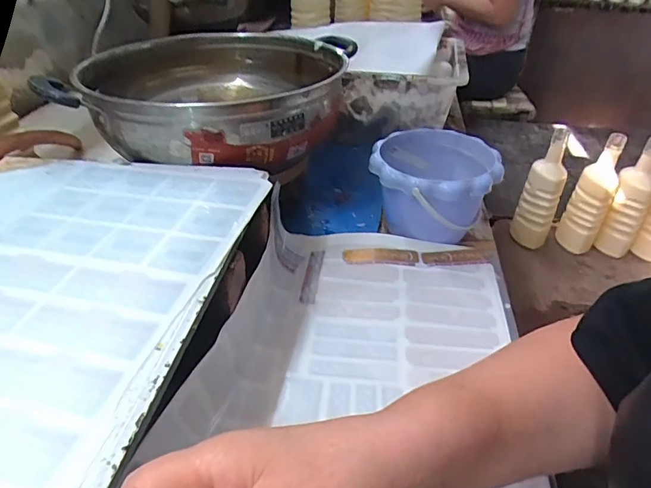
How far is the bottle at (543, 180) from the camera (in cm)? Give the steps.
Endpoints: (566, 126), (523, 246)
Real size: about 27.5 cm
Size in the image = sqrt((566 - 523)^2 + (246 - 126)^2) = 127 px
Focal length: about 470 px
Depth = focal length * real size / size in the image = 470 * 27.5 / 127 = 101.8 cm
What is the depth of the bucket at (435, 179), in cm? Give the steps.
Endpoints: (368, 168), (504, 168)
Real size: about 17.0 cm
Size in the image = 504 - 368 = 136 px
Depth = focal length * real size / size in the image = 470 * 17.0 / 136 = 58.8 cm
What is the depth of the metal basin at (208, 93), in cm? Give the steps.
Endpoints: (28, 83), (340, 105)
Real size: about 40.1 cm
Size in the image = sqrt((340 - 28)^2 + (105 - 83)^2) = 313 px
Depth = focal length * real size / size in the image = 470 * 40.1 / 313 = 60.2 cm
